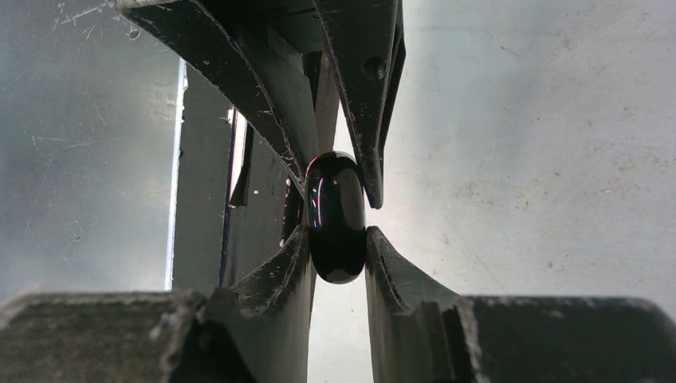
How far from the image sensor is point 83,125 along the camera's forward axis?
1.219ft

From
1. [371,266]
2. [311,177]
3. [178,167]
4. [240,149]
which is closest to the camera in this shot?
[371,266]

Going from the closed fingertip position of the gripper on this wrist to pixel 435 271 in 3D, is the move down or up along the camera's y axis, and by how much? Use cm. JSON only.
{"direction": "down", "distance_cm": 4.2}

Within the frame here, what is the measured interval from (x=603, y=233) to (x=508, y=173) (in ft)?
0.22

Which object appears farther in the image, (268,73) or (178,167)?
(178,167)

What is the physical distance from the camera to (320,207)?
13.1 centimetres

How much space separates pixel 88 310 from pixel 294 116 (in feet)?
0.39

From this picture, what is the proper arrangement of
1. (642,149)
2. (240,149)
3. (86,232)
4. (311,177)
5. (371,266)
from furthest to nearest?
(86,232) > (240,149) > (642,149) > (311,177) > (371,266)

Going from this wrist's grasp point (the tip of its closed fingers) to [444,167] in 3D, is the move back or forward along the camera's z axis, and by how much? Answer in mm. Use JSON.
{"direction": "forward", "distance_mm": 98}

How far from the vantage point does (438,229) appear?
253 mm

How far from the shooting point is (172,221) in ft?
1.11

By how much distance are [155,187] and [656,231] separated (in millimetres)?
403

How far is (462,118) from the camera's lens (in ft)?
0.79

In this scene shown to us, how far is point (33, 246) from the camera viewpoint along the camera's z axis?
0.42m

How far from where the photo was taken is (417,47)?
0.25m

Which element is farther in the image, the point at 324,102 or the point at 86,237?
the point at 86,237

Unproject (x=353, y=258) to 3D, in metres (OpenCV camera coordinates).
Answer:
(0.005, 0.026, 0.132)

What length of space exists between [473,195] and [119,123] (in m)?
0.35

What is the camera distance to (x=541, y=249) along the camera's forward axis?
0.23m

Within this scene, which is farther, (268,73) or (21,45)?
(21,45)

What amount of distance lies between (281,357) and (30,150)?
0.50m

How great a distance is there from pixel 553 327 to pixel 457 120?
0.746 feet

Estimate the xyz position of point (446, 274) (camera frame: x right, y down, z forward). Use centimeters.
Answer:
(7.8, 6.1, 25.4)

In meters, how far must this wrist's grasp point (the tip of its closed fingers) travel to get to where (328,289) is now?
0.15

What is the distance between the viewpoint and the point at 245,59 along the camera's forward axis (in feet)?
0.34

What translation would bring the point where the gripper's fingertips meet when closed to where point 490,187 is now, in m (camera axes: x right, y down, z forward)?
(0.105, -0.021, 0.088)

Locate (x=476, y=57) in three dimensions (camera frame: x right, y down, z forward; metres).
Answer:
(0.093, -0.092, 0.233)
